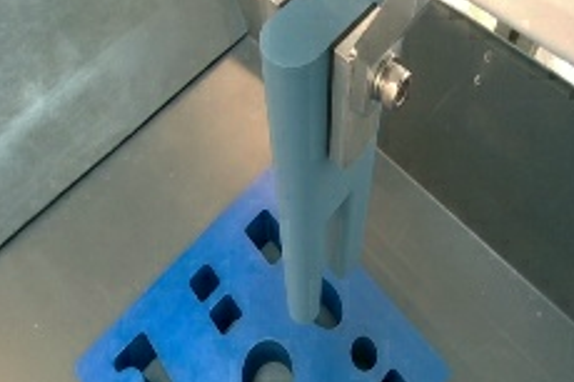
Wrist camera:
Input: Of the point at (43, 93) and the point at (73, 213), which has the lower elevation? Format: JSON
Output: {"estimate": "point at (73, 213)"}
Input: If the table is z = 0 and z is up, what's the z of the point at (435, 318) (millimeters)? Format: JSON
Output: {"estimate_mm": 0}
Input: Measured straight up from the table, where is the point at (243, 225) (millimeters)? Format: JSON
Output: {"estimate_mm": 50}
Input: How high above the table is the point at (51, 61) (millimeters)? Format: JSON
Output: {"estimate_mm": 100}
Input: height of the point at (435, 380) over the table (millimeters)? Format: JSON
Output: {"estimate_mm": 49}
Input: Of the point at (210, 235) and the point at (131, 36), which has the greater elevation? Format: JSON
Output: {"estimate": "point at (131, 36)"}
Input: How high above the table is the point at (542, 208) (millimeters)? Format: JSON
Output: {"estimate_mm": 65}
